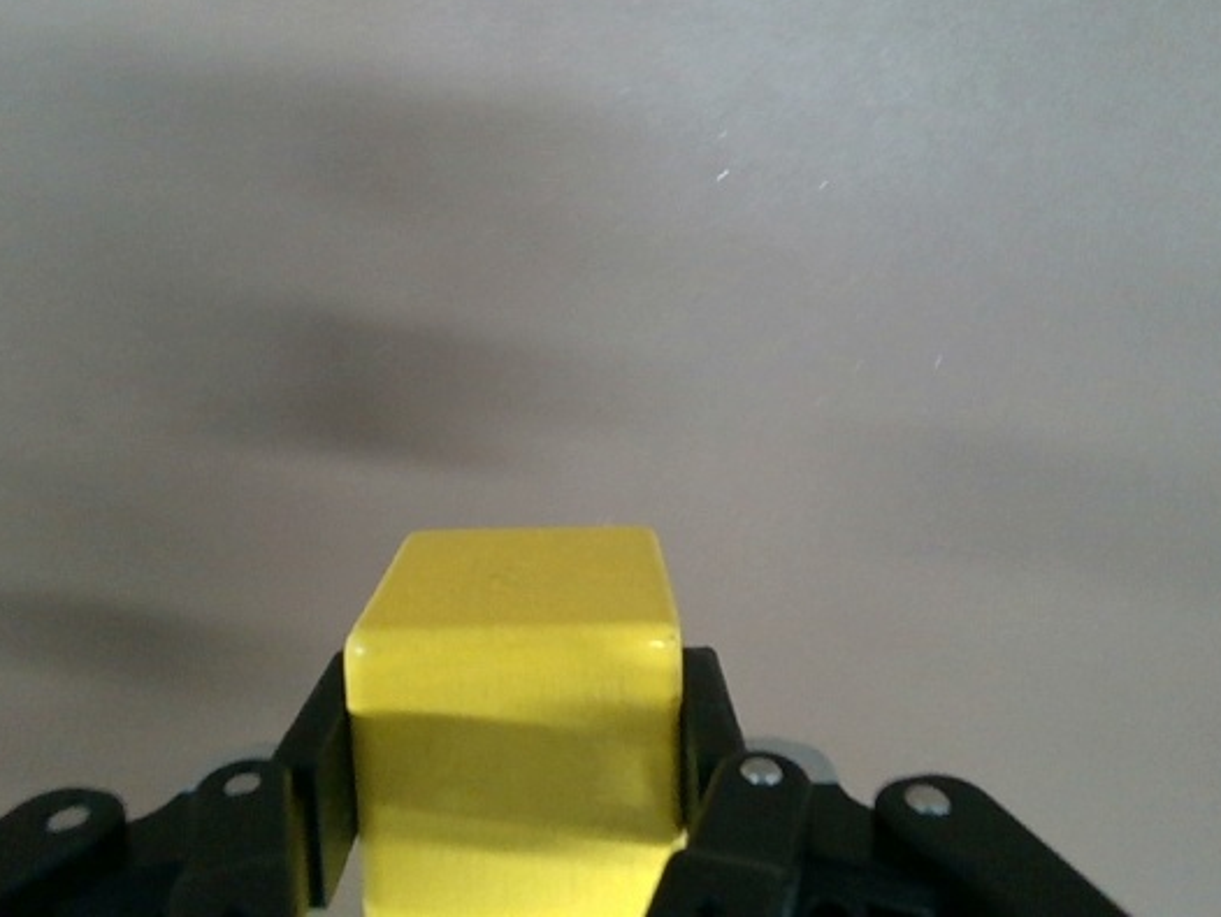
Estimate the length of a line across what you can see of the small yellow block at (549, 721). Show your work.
True size ~ 4.6 cm
Endpoints: (353, 721), (676, 721)
Size in pixels = 676 - 353 = 323 px
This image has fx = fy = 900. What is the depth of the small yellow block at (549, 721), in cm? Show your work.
Distance from the camera = focal length * true size / size in pixels = 900 * 4.6 / 323 = 12.8 cm
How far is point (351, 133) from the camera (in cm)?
33.1
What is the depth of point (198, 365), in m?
0.358
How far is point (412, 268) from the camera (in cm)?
34.5
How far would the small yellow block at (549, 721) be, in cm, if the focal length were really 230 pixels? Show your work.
Distance from the camera = focal length * true size / size in pixels = 230 * 4.6 / 323 = 3.3 cm
